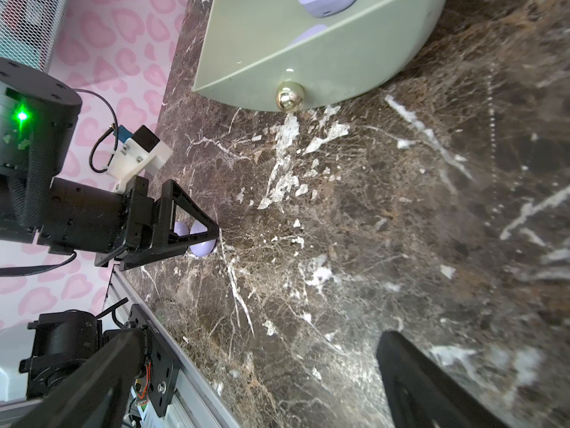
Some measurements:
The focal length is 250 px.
finger alignment to the metal knob at (290, 92) (millimetres; count left and up as positive):
[-27, +73]
the metal knob at (290, 92) depth estimate (millimetres):
194
